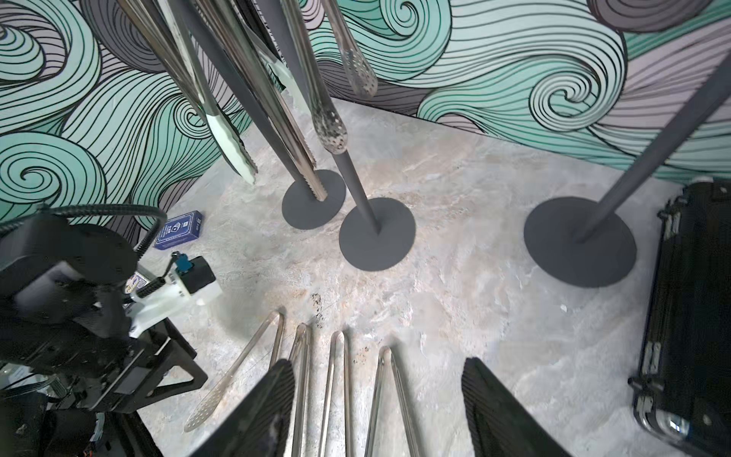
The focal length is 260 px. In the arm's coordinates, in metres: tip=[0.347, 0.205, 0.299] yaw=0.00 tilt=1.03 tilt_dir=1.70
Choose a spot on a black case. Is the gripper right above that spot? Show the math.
Black case: pixel (663, 384)
Going straight down, the gripper lands at: (416, 390)
Error right in the image ≈ 0.247 m
Error up in the image ≈ 0.005 m
Image right, in the arm's axes = (cos(yaw), sin(yaw)) = (cos(0.00), sin(0.00)) = (1.000, 0.000)
Image up, in the arm's axes = (-sin(yaw), cos(yaw)) = (0.000, 1.000)
Move = error right · image right + error up · image up = 0.247 · (1.000, 0.000) + 0.005 · (0.000, 1.000) = (0.247, 0.005) m
Target = tip + move = (0.347, 0.205) + (0.247, 0.005) = (0.594, 0.210) m
Length of the move = √(0.247² + 0.005²) = 0.247 m
Lined up (within 0.02 m)? 0.247 ≥ 0.02, so no
